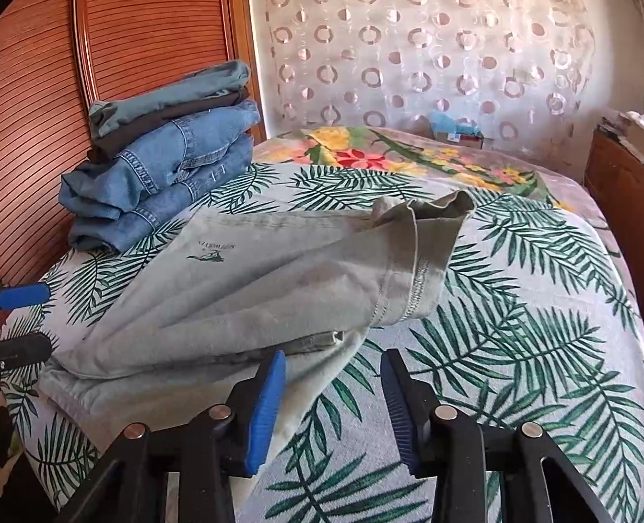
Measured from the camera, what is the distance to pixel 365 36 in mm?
1617

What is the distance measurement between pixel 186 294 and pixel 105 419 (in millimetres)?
121

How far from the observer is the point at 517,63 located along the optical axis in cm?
129.2

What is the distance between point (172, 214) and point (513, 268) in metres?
0.369

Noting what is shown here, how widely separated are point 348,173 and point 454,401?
0.319 m

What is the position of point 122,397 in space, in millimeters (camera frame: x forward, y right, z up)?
(149, -132, -86)

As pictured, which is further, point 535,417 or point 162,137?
point 162,137

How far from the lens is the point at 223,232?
29.8 centimetres

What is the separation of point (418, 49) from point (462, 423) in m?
2.160

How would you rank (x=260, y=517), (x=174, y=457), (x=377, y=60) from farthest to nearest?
1. (x=377, y=60)
2. (x=260, y=517)
3. (x=174, y=457)

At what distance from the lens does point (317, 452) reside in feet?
0.431

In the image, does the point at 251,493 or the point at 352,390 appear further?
the point at 352,390

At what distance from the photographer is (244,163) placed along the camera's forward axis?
420 millimetres

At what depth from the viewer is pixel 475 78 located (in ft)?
4.959

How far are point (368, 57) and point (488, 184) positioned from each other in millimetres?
1400

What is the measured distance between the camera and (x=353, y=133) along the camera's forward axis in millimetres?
1309

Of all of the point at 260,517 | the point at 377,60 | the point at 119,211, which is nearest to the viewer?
the point at 260,517

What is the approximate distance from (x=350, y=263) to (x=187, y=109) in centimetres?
28.7

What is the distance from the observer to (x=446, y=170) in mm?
1045

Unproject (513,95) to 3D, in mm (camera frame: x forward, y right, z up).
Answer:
(1434, 1224, 1117)

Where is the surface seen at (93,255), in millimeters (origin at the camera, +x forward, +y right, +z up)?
(296, -286, 14)

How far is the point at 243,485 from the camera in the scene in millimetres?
114
